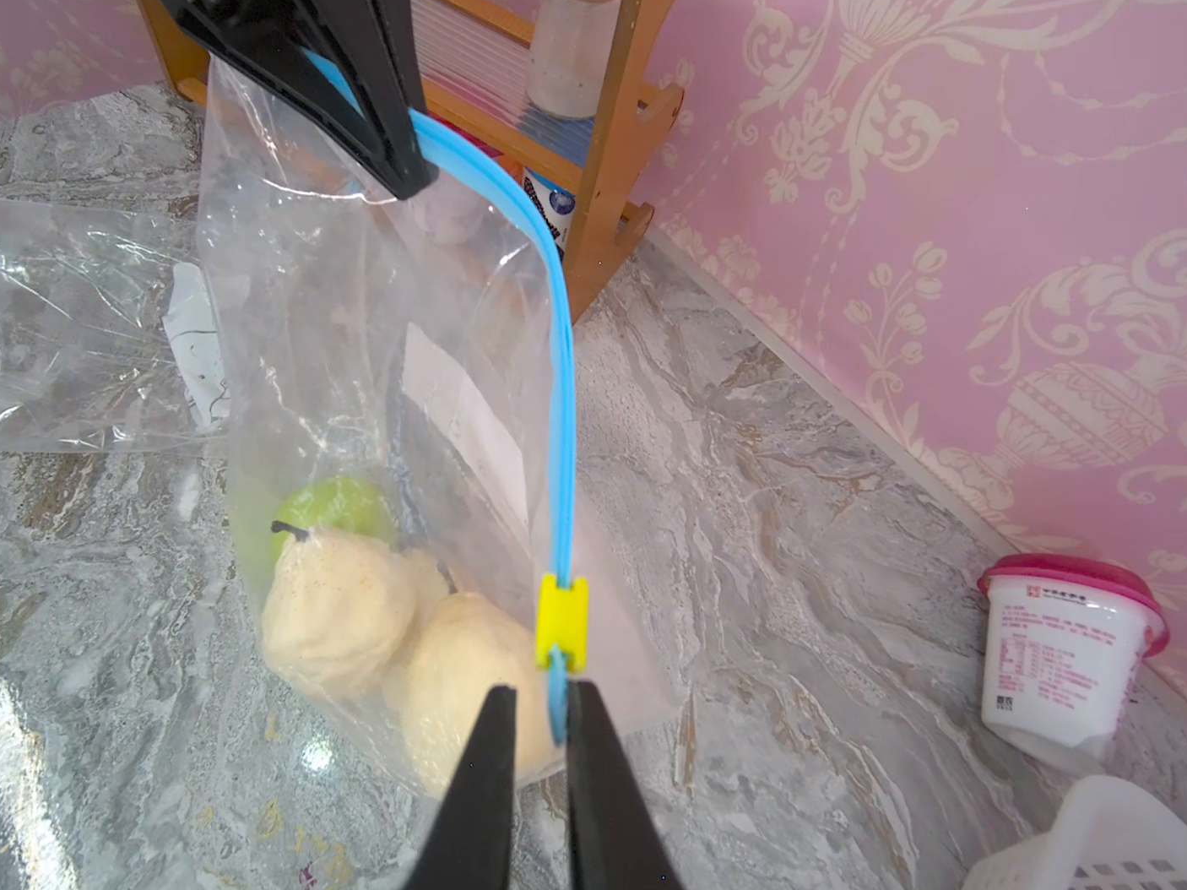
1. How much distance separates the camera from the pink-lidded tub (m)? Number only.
0.369
